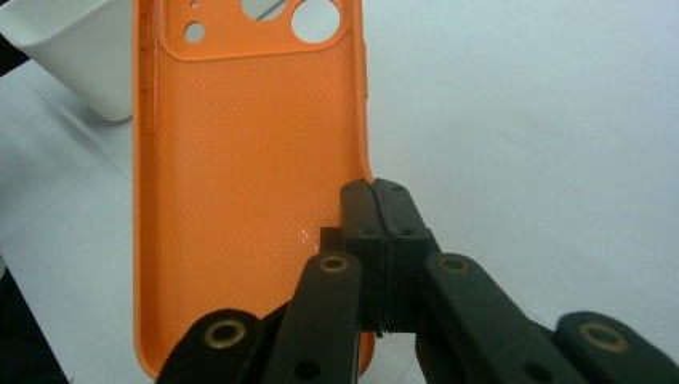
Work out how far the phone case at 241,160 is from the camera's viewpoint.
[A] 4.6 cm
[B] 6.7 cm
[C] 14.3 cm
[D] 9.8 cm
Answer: C
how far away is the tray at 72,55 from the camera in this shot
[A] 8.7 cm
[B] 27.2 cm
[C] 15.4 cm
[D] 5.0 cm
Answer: B
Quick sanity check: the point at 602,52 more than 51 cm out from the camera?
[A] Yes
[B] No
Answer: B
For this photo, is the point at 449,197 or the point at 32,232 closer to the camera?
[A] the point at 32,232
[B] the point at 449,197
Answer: B
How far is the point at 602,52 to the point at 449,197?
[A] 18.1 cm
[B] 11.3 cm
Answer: A
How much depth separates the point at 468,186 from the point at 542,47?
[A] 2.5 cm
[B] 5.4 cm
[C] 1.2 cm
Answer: B
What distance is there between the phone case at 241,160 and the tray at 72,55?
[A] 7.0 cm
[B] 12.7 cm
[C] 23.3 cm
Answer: C
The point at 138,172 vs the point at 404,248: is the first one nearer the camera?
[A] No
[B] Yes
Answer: A
